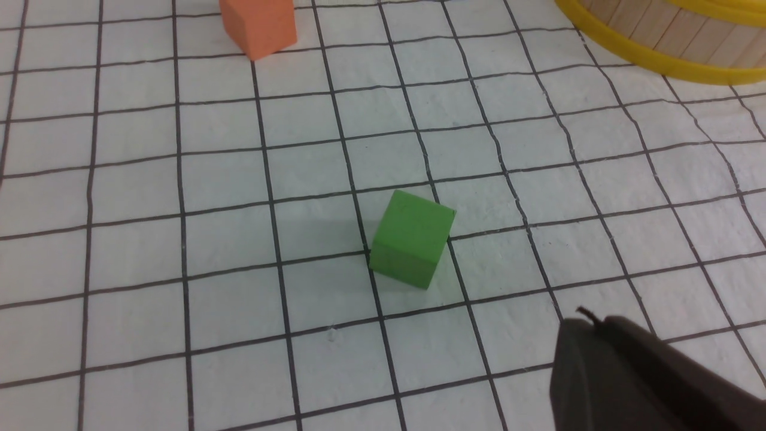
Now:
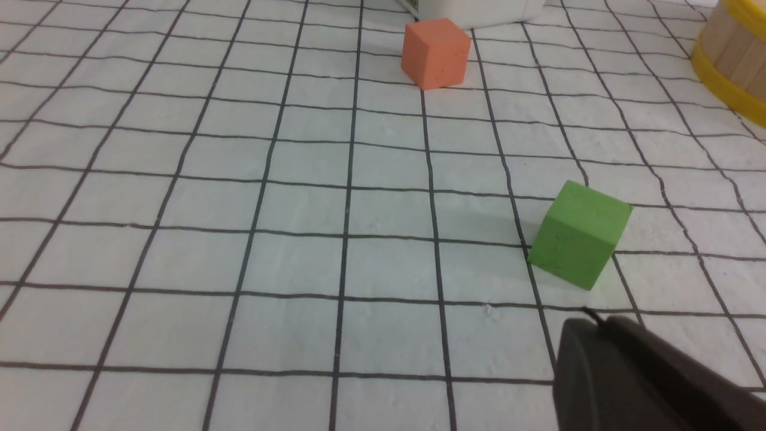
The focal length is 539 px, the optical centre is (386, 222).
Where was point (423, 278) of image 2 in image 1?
[269, 311]
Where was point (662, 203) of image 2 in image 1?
[498, 170]
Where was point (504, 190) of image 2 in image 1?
[346, 186]
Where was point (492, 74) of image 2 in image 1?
[329, 24]
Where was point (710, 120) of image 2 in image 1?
[553, 50]
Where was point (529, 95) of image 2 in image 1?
[369, 48]
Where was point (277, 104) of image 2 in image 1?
[89, 114]
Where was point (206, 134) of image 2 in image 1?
[14, 175]
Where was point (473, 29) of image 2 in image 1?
out of view
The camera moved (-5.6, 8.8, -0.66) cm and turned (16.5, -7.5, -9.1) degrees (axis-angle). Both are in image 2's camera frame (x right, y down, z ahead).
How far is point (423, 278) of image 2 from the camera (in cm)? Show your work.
Match in image 1: (269, 311)
Lens distortion: small
Corrected for the turn = (269, 311) rotated by (-16.5, 7.5, 9.1) degrees = (308, 463)
Parallax in y = 463 - 278 = 185 px
Pixels from centre = 463 - 222 = 241 px
Depth = (focal length × move down - pixels from centre × move ahead) / parallax = (539 × 8.8 - 241 × (-0.66)) / 185 = (4743.2 - (-159.06)) / 185 = 4902.26 / 185 = 26.5 cm
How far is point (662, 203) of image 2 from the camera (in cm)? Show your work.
Match in image 1: (498, 170)
Lens distortion: small
Corrected for the turn = (498, 170) rotated by (-16.5, 7.5, 9.1) degrees = (572, 353)
Parallax in y = 353 - 203 = 150 px
Pixels from centre = 353 - 222 = 131 px
Depth = (focal length × move down - pixels from centre × move ahead) / parallax = (539 × 8.8 - 131 × (-0.66)) / 150 = (4743.2 - (-86.46)) / 150 = 4829.66 / 150 = 32.2 cm
